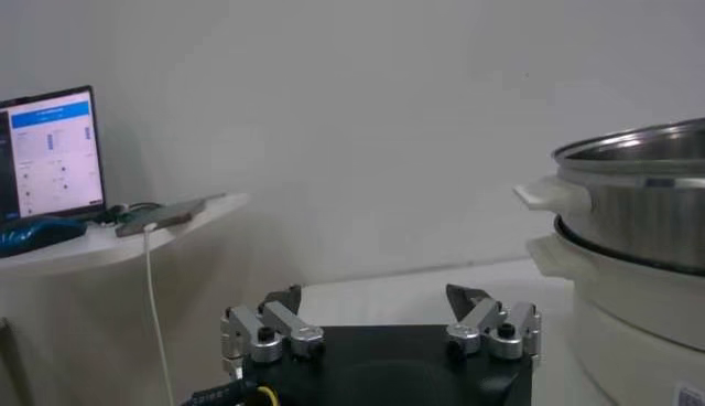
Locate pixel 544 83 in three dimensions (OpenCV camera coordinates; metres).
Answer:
(0.317, -0.207, 0.604)

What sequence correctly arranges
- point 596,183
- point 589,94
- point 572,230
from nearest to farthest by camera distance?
point 596,183, point 572,230, point 589,94

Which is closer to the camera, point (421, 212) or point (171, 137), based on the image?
point (421, 212)

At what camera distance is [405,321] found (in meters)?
0.532

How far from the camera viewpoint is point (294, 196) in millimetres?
724

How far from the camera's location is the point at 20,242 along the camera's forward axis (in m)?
0.415

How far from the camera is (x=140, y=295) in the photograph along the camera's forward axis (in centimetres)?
82.7

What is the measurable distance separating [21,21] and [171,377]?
0.843 m

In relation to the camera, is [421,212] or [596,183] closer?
[596,183]

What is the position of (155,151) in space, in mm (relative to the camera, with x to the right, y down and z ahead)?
(-421, -115, 756)

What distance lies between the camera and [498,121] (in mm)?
630

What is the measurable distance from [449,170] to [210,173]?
1.569 feet

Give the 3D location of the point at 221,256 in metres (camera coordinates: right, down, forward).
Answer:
(-0.289, 0.108, 0.779)

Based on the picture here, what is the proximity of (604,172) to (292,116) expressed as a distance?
0.546m

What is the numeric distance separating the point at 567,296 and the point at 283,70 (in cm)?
60.5

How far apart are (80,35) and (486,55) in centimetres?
80.1

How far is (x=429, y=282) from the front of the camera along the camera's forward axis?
646 mm

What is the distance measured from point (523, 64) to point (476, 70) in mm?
77

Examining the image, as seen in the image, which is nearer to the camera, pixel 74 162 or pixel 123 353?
pixel 74 162

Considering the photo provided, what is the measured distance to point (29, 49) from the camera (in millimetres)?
761

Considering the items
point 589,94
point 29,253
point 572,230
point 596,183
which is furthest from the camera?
point 589,94

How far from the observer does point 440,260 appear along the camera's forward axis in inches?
27.63

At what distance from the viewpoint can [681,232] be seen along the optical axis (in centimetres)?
22.5
